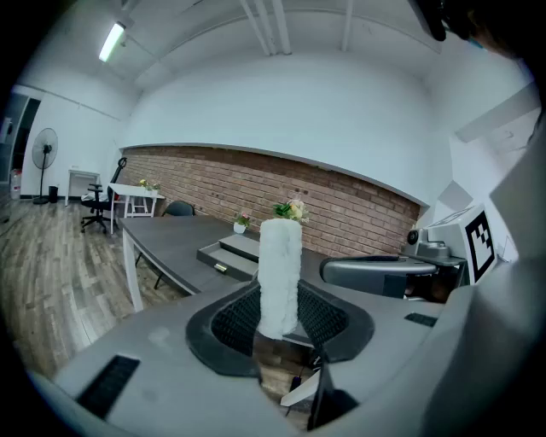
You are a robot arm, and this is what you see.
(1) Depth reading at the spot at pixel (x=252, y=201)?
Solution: 110.7 cm
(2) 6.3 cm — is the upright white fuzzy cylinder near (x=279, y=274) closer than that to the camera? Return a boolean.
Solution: False
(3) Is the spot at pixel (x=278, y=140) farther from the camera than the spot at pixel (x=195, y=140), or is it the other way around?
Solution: The spot at pixel (x=195, y=140)
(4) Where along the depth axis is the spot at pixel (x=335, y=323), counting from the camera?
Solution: 5.5 cm
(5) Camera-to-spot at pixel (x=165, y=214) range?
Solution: 123.8 cm
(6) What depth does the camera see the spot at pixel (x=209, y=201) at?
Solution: 119.8 cm
